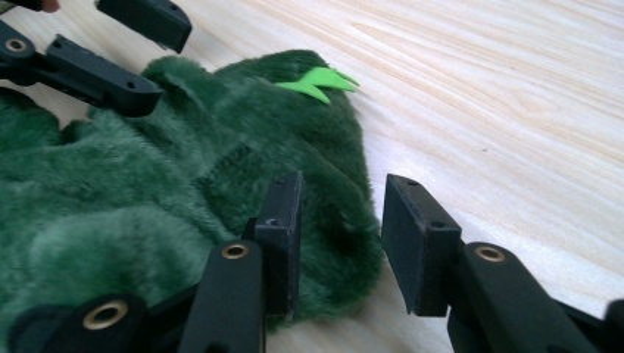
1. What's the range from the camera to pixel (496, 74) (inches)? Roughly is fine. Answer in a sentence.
Pixel (496, 74) appears at a camera distance of 6 in.
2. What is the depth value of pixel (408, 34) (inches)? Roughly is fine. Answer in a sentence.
The camera sees pixel (408, 34) at a depth of 7 in.
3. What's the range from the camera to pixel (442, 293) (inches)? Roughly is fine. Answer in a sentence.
The distance between the lens and pixel (442, 293) is 3 in.
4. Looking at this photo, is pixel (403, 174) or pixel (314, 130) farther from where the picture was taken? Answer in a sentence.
Between pixel (403, 174) and pixel (314, 130), the one lying at greater depth is pixel (403, 174).
